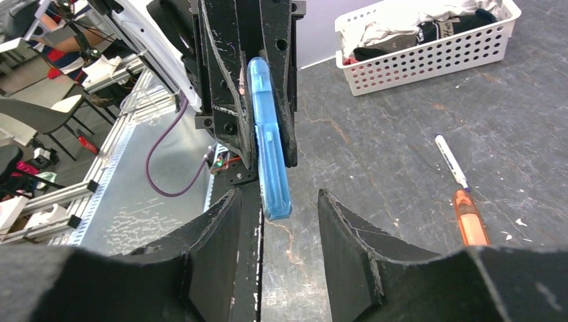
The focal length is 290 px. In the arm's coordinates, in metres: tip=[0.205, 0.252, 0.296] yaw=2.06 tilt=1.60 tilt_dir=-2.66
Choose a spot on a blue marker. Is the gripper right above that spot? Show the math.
Blue marker: at (274, 189)
Spot straight below the gripper: (279, 194)
Error right in the picture ≈ 0.003 m
Error up in the picture ≈ -0.006 m
Picture right, in the arm's axes = (cos(yaw), sin(yaw)) = (cos(2.06), sin(2.06)) = (-0.470, 0.883)
Picture up, in the arm's axes = (-sin(yaw), cos(yaw)) = (-0.883, -0.470)
Move = error right · picture right + error up · picture up = 0.003 · (-0.470, 0.883) + (-0.006) · (-0.883, -0.470) = (0.004, 0.005) m
Target = tip + move = (0.205, 0.252) + (0.004, 0.005) = (0.209, 0.257) m
Length of the move = √(0.004² + 0.005²) = 0.006 m
Lined up (within 0.02 m)? 0.006 < 0.02, so yes
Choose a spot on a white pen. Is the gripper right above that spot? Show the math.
White pen: at (441, 141)
Spot straight below the gripper: (279, 194)
Error right in the picture ≈ 0.163 m
Error up in the picture ≈ 0.236 m
Picture right, in the arm's axes = (cos(yaw), sin(yaw)) = (cos(2.06), sin(2.06)) = (-0.470, 0.883)
Picture up, in the arm's axes = (-sin(yaw), cos(yaw)) = (-0.883, -0.470)
Move = error right · picture right + error up · picture up = 0.163 · (-0.470, 0.883) + 0.236 · (-0.883, -0.470) = (-0.285, 0.033) m
Target = tip + move = (0.205, 0.252) + (-0.285, 0.033) = (-0.080, 0.285) m
Length of the move = √((-0.285)² + 0.033²) = 0.287 m
Lined up (within 0.02 m)? 0.287 ≥ 0.02, so no
